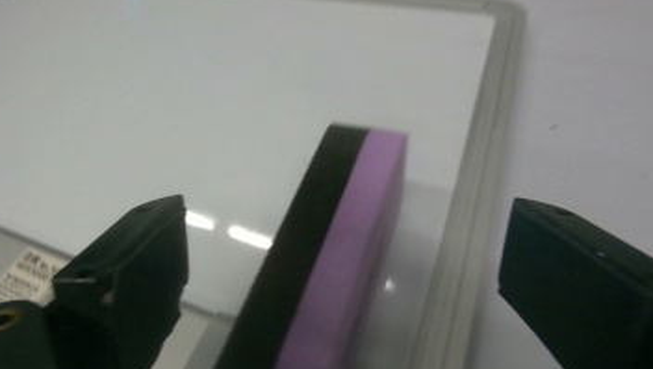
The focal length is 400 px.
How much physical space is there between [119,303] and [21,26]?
0.360 metres

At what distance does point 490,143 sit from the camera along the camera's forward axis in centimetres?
20.0

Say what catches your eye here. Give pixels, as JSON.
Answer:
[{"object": "eraser", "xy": [329, 280]}]

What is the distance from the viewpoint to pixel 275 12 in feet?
0.947

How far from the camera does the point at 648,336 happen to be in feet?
0.207

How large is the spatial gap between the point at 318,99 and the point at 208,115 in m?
0.064

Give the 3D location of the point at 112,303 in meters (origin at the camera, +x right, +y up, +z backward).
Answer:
(-0.034, -0.019, -0.062)

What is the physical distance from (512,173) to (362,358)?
0.115 metres

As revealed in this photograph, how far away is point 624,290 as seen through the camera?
2.56 inches

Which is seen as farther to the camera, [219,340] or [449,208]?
[449,208]

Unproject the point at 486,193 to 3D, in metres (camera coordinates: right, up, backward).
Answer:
(0.071, -0.004, -0.184)

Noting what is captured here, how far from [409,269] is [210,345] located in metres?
0.085

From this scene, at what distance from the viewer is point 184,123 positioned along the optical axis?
228 millimetres

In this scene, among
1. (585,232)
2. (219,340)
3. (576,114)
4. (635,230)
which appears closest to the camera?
(585,232)

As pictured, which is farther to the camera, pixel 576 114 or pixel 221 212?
pixel 576 114

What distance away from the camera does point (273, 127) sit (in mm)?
221

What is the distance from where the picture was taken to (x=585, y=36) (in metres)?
0.255

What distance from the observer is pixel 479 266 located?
164mm
